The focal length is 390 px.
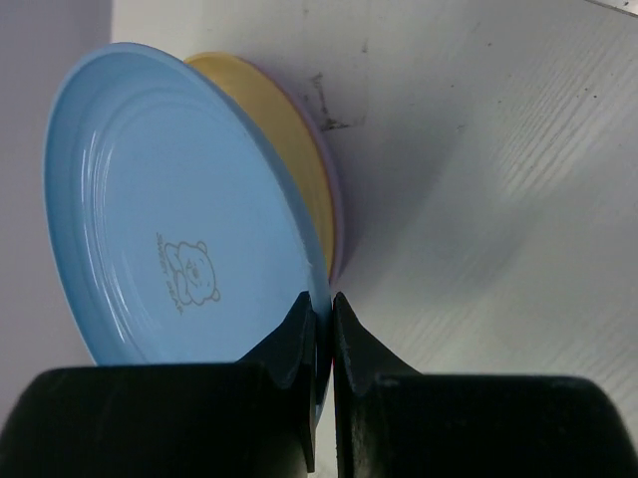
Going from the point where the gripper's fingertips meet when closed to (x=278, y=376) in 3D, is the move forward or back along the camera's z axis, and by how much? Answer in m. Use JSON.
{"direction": "back", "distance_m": 0.073}

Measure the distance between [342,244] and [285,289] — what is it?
0.244ft

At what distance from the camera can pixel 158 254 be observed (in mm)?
200

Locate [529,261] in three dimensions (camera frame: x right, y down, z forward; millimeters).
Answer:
(95, 8, 182)

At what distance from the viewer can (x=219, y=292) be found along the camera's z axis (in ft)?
0.599

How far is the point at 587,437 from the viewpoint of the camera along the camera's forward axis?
30 millimetres

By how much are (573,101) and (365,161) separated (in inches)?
4.07

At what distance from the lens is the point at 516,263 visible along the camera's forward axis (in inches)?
7.30

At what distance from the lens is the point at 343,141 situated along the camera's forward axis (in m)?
0.230

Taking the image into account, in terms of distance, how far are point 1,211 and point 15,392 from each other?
32.7 centimetres

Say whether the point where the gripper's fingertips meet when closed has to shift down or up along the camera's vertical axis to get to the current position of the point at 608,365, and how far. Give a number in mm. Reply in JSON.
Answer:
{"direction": "down", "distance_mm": 36}

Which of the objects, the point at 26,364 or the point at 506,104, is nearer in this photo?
the point at 506,104

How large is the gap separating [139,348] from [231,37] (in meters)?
0.211

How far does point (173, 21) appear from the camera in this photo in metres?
0.300

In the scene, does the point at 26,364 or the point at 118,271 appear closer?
the point at 118,271

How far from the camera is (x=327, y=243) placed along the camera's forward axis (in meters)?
0.204

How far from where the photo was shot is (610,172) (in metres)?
0.155

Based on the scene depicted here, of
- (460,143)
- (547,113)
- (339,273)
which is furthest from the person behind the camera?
(339,273)

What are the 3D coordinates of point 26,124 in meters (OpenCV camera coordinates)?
(-0.292, -0.117, 0.376)

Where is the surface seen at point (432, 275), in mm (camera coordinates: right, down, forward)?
(58, 16, 215)

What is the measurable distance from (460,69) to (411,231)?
0.084 meters

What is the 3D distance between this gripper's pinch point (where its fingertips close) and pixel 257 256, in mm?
32

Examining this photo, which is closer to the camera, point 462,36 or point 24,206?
point 462,36

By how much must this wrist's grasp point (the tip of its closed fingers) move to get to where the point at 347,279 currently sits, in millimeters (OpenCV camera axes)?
(14, 4, 102)

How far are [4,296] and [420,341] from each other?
503 millimetres

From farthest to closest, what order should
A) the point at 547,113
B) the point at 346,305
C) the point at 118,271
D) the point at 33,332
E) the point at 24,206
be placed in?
the point at 33,332 > the point at 24,206 > the point at 118,271 > the point at 547,113 > the point at 346,305

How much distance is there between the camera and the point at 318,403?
115mm
